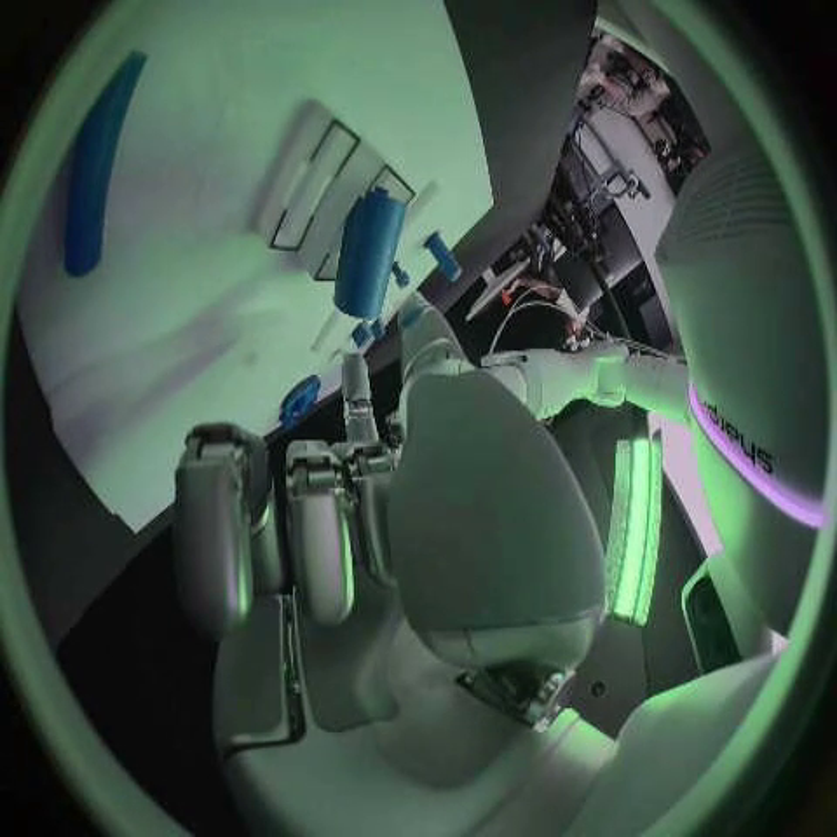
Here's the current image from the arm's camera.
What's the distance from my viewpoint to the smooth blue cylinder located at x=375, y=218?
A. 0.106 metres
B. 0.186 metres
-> A
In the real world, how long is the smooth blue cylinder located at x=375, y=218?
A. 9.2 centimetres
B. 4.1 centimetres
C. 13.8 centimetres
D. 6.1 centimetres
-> D
